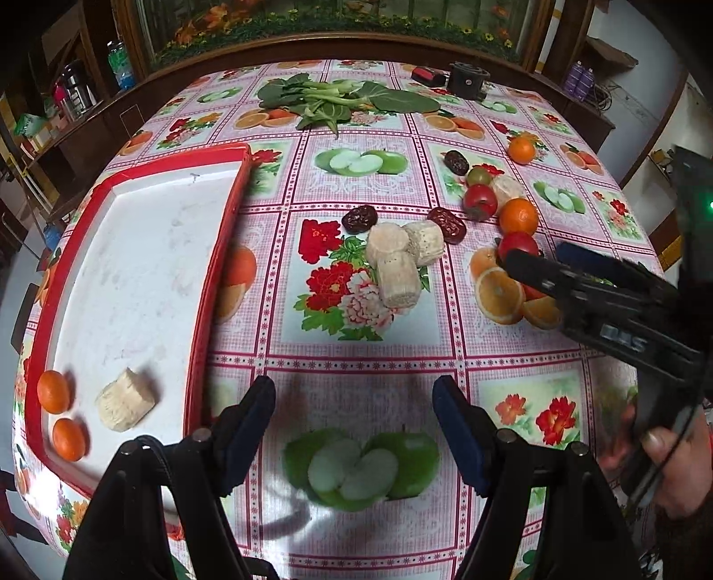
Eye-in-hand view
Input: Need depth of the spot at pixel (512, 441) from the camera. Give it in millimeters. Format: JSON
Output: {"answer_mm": 68}
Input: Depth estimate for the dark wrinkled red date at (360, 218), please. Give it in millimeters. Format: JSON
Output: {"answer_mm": 183}
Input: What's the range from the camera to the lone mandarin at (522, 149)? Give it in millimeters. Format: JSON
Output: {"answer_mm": 237}
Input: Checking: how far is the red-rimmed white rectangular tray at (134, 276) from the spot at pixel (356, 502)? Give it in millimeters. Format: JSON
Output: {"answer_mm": 231}
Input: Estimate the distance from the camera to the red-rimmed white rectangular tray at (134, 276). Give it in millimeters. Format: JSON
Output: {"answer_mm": 172}
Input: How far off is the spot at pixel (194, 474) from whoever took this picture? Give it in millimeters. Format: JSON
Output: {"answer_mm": 55}
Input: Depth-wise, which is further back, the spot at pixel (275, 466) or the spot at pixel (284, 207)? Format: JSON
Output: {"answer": "spot at pixel (284, 207)"}
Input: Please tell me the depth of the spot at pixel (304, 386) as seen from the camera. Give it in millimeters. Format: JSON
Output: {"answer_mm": 150}
